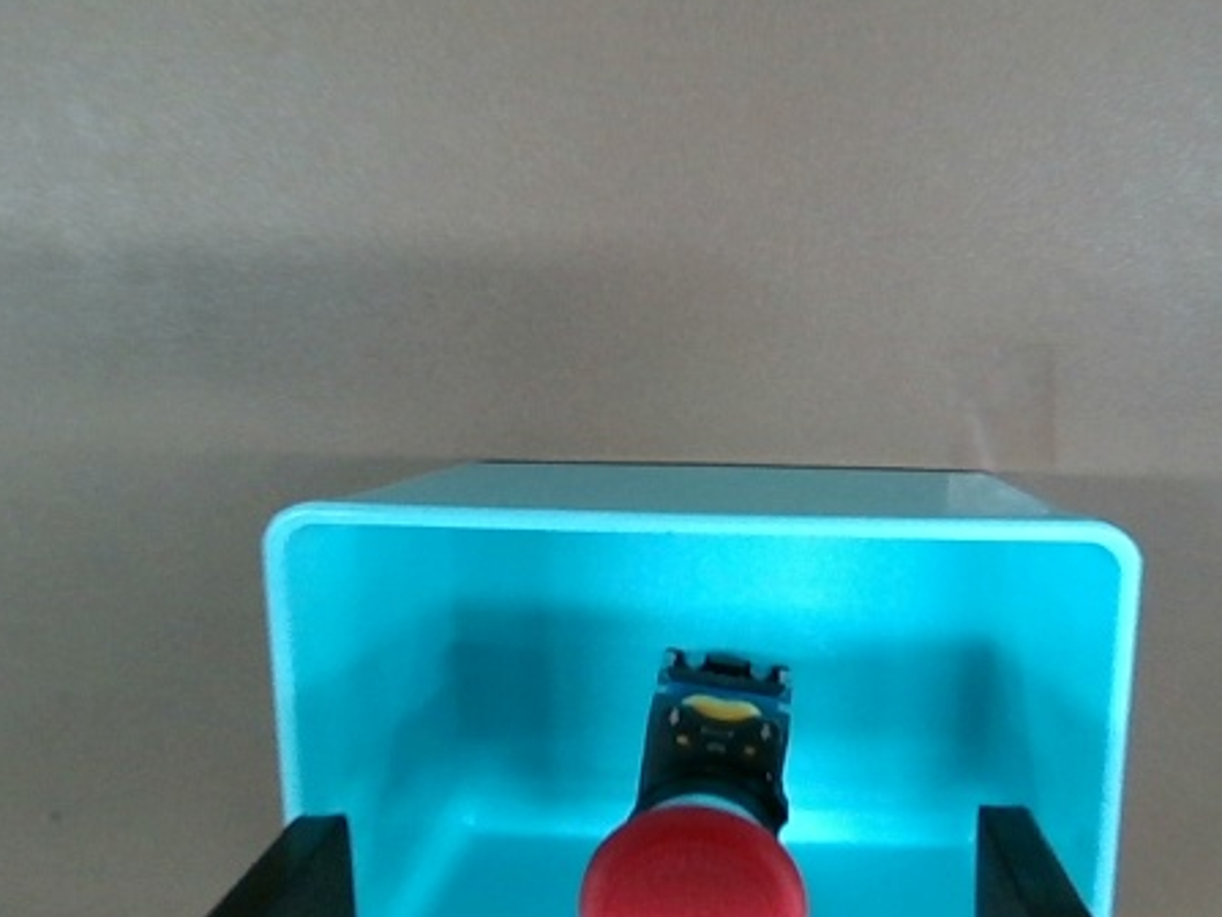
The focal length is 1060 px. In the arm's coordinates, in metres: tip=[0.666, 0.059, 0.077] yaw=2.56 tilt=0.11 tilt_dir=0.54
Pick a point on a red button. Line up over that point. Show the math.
Red button: at (694, 899)
Where the gripper would land: (682, 773)
Gap right in the picture ≈ 0.003 m
Gap up in the picture ≈ -0.015 m
Picture right, in the arm's axes = (cos(yaw), sin(yaw)) = (cos(2.56), sin(2.56)) = (-0.836, 0.549)
Picture up, in the arm's axes = (-sin(yaw), cos(yaw)) = (-0.549, -0.836)
Move = gap right × picture right + gap up × picture up = 0.003 × (-0.836, 0.549) + (-0.015) × (-0.549, -0.836) = (0.006, 0.014) m
Goal = tip + move = (0.666, 0.059) + (0.006, 0.014) = (0.672, 0.073) m
Distance to move = √(0.006² + 0.014²) = 0.015 m
Already lined up (within 0.02 m)? 0.015 < 0.02, so yes
